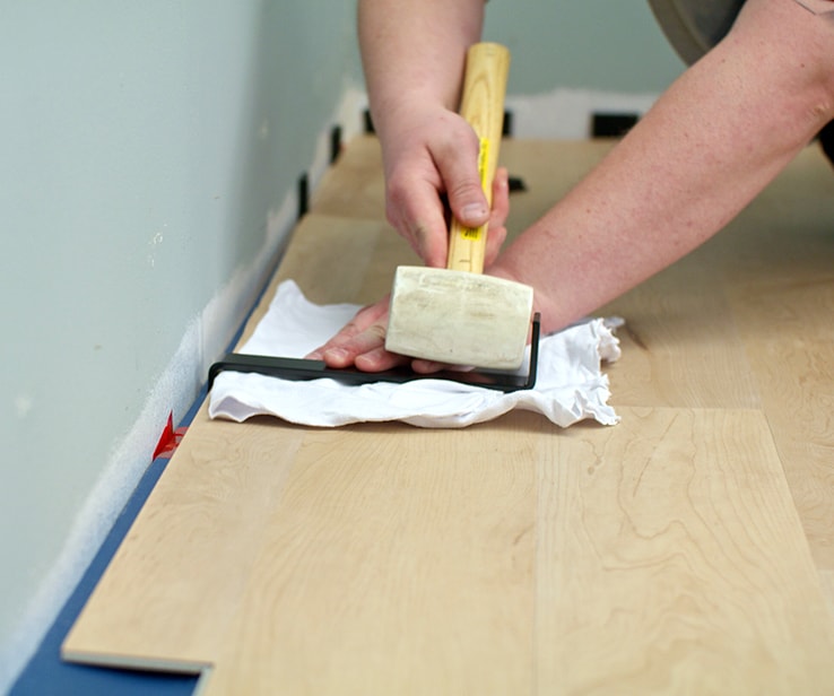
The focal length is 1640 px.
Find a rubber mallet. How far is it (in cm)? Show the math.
Location: (462, 287)
Endpoints: (453, 364), (492, 43)
Span in pixels = √((492 - 453)² + (364 - 43)²) = 323 px
Real span ≈ 27.4 cm
Depth = focal length · real span / span in pixels = 1640 · 27.4 / 323 = 139.1 cm
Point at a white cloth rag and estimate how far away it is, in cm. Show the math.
Location: (413, 399)
Endpoints: (219, 375), (606, 385)
Span in pixels = √((606 - 219)² + (385 - 375)²) = 387 px
Real span ≈ 32.9 cm
Depth = focal length · real span / span in pixels = 1640 · 32.9 / 387 = 139.4 cm
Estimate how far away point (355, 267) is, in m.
1.810
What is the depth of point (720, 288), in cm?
175.1
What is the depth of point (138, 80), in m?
1.311
